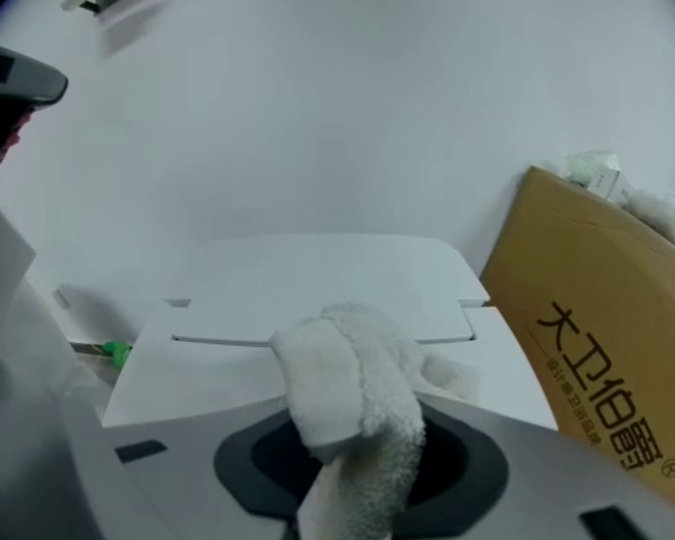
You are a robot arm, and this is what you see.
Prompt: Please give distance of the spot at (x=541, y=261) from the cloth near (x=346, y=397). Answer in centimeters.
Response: 47cm

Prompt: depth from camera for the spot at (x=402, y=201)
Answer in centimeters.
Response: 38cm

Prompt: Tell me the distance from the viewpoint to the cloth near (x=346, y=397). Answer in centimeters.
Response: 7cm

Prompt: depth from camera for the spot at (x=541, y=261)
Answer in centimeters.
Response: 29cm

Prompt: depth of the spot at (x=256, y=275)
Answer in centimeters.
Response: 23cm

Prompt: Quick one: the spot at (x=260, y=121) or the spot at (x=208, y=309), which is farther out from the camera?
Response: the spot at (x=260, y=121)

